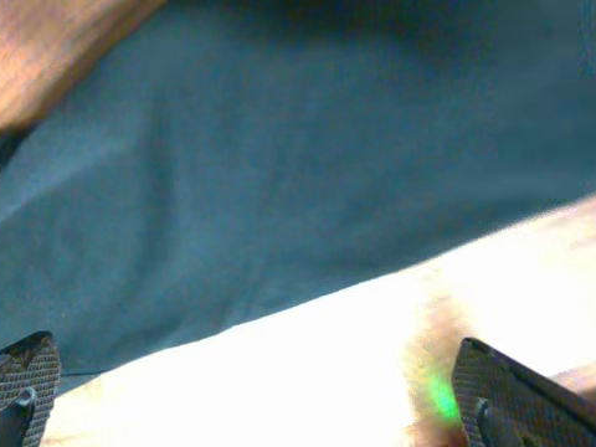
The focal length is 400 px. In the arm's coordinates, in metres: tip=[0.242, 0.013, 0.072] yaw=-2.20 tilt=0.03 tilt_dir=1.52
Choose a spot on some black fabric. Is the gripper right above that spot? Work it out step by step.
Black fabric: pixel (291, 144)
Spot straight below the gripper: (261, 215)
Offset right in the image ~ 0.011 m
Offset up in the image ~ 0.032 m
Image right, in the arm's axes = (cos(yaw), sin(yaw)) = (cos(-2.20), sin(-2.20)) = (-0.589, -0.808)
Image up, in the arm's axes = (-sin(yaw), cos(yaw)) = (0.808, -0.589)
Move = offset right * image right + offset up * image up = 0.011 * (-0.589, -0.808) + 0.032 * (0.808, -0.589) = (0.019, -0.028) m
New position = tip + move = (0.242, 0.013) + (0.019, -0.028) = (0.261, -0.015) m
Distance to move = sqrt(0.019**2 + (-0.028)**2) = 0.034 m
Lined up (within 0.02 m)? 0.034 >= 0.02, so no
